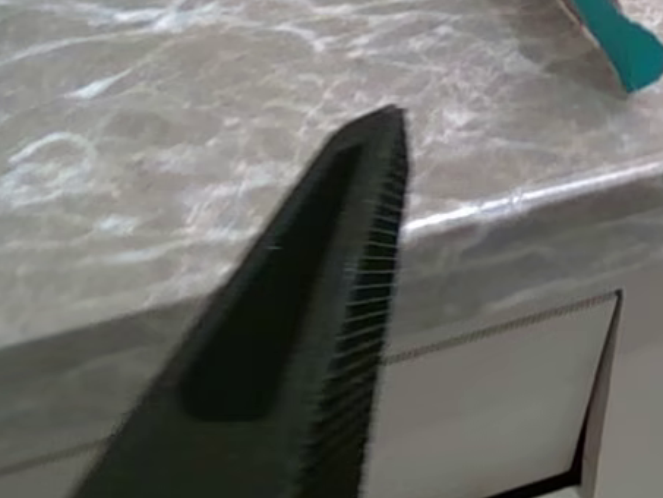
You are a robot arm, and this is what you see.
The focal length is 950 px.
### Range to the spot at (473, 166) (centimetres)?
20 centimetres from the camera.

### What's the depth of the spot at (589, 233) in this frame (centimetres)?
21 centimetres.

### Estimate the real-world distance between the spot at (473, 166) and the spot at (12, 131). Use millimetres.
Close to 103 millimetres.

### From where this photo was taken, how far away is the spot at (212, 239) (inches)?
8 inches or so.

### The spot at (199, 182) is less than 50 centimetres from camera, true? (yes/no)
Yes

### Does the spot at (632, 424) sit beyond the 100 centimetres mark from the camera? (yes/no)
No

